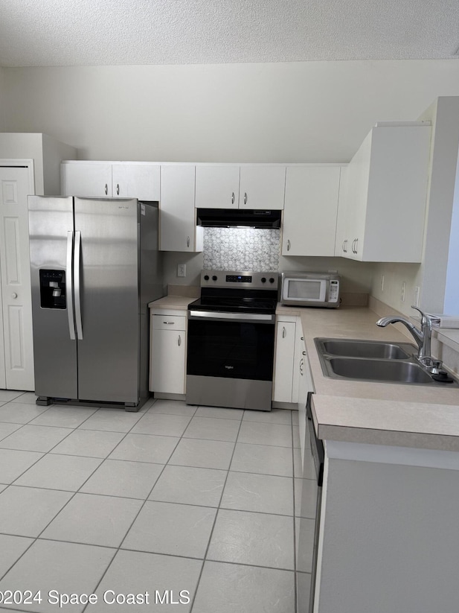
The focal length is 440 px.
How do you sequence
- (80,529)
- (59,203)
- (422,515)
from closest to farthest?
(422,515)
(80,529)
(59,203)

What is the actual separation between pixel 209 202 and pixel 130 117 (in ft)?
4.08

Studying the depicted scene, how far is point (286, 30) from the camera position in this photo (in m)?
3.41

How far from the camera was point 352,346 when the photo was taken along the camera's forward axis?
8.08ft

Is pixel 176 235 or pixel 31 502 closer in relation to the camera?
pixel 31 502

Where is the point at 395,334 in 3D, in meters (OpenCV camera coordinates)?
(1.01, 0.17, 2.69)

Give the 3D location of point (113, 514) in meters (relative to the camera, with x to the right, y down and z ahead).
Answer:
(-0.60, 1.07, 2.27)

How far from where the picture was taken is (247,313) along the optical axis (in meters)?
3.63

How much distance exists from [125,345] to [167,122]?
7.08ft

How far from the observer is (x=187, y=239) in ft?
13.0

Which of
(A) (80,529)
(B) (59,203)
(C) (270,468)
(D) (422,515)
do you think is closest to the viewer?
(D) (422,515)

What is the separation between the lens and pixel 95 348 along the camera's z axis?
144 inches

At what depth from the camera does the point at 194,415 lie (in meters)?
3.65

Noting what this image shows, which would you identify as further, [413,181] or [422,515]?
[413,181]

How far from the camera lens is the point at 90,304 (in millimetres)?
3601

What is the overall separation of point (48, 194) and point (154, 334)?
154 cm

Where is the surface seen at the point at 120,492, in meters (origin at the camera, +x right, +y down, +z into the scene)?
(-0.61, 1.04, 2.46)

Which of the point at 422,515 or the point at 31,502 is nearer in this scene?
the point at 422,515

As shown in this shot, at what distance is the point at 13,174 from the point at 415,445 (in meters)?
3.84

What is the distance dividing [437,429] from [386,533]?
0.95 ft

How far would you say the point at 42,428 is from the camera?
130 inches

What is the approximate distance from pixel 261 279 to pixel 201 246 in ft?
2.16

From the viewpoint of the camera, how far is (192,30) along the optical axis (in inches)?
137
